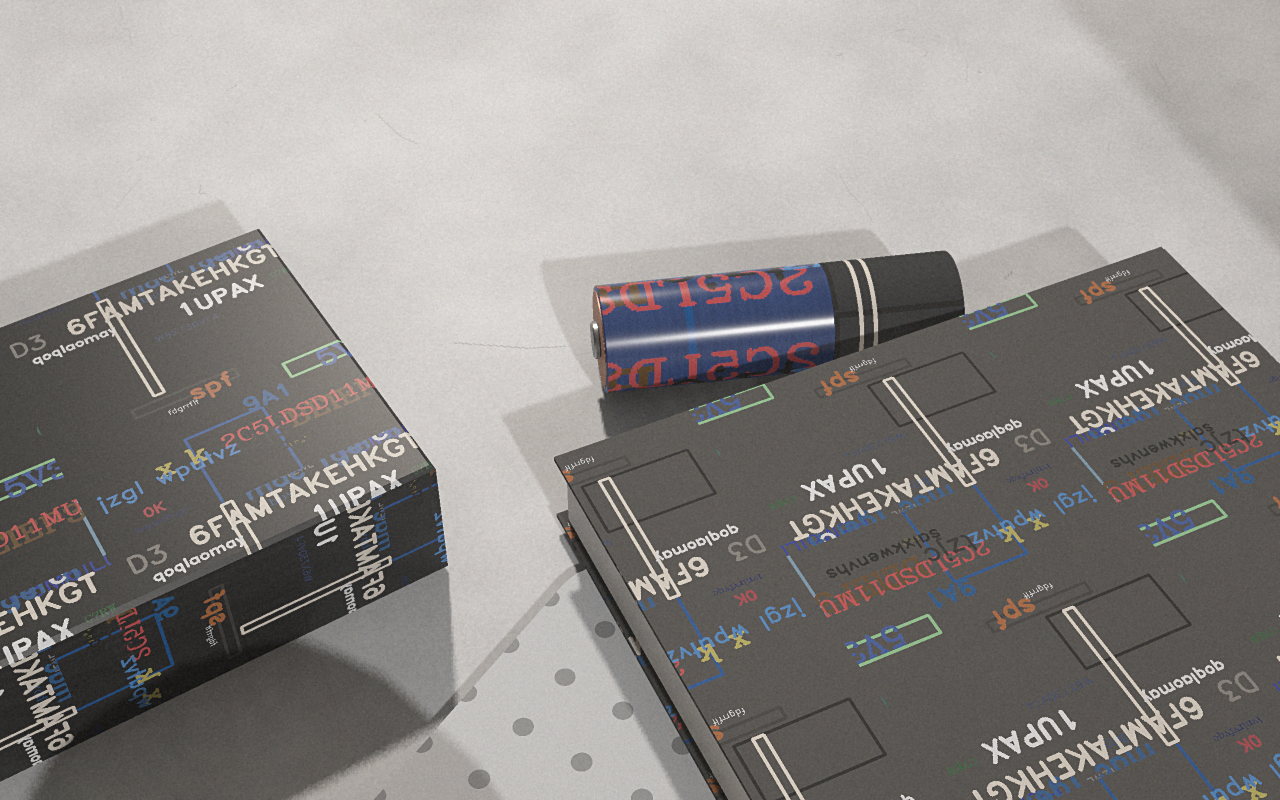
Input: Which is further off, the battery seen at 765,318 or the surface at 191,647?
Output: the battery seen at 765,318
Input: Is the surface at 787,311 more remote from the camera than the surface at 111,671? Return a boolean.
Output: true
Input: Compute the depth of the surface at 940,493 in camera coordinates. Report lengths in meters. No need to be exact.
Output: about 0.30 meters
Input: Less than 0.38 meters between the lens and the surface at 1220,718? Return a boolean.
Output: true
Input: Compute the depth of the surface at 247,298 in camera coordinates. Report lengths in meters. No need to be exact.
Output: about 0.32 meters
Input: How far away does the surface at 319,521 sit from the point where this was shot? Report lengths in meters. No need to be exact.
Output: about 0.28 meters
